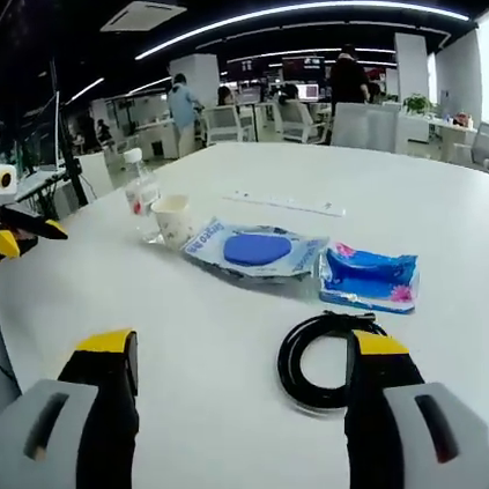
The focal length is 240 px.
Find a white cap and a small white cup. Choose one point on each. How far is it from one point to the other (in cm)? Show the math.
White cap: pixel (133, 156), depth ≈ 37.4 cm
Small white cup: pixel (171, 214), depth ≈ 37.0 cm
Gap in the image plane ≈ 12.3 cm
Depth gap = 37.4 - 37.0 = 0.4 cm
Straight-line distance = √(gap in the image plane² + depth gap²) = √(12.3² + 0.4²) = 12.3 cm
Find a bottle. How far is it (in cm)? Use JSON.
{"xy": [143, 189], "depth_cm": 39.3}
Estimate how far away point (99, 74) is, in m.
4.012
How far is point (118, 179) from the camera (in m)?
3.776
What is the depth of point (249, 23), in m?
3.829
